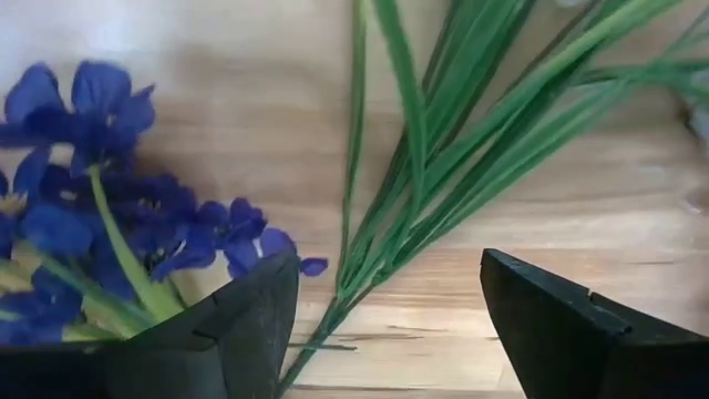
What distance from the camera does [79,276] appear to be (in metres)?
0.108

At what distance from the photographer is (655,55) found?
107mm

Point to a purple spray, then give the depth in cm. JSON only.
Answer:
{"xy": [105, 211], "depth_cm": 10.4}

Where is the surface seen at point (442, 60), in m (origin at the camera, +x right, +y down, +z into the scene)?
(0.024, -0.042, 0.108)

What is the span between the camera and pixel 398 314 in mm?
160

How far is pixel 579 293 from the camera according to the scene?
0.245 feet

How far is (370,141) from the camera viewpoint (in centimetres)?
12.2

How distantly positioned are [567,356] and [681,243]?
109 millimetres

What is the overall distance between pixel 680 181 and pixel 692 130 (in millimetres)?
19

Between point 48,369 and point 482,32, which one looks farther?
point 482,32

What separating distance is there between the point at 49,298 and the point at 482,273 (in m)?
0.134

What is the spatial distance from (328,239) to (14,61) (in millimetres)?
118

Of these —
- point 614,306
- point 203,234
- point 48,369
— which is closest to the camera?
point 48,369

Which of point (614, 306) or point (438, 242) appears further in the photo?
point (438, 242)

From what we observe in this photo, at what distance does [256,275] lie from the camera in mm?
85

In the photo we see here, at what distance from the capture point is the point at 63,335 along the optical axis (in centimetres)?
11.5

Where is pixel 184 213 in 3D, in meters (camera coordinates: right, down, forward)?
(-0.062, 0.005, 0.126)

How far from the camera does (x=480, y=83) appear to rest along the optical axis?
0.111 m
